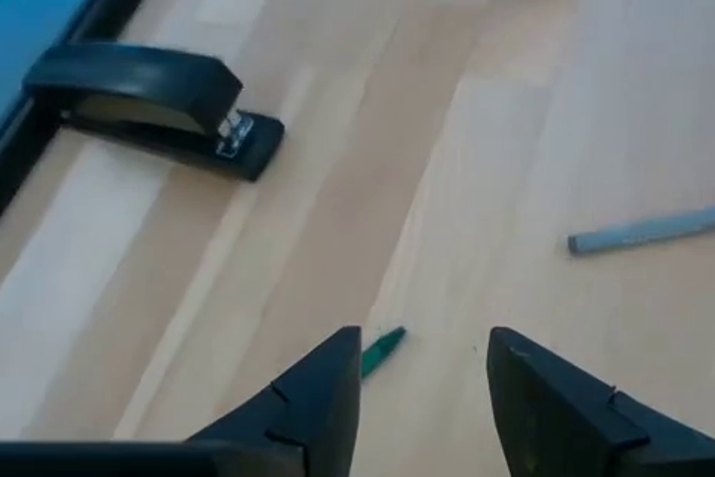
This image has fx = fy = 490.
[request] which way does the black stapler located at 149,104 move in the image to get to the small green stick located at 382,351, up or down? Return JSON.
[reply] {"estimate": "down"}
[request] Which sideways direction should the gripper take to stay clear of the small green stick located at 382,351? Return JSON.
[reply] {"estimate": "right"}
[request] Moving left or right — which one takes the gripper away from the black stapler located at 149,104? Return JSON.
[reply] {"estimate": "right"}
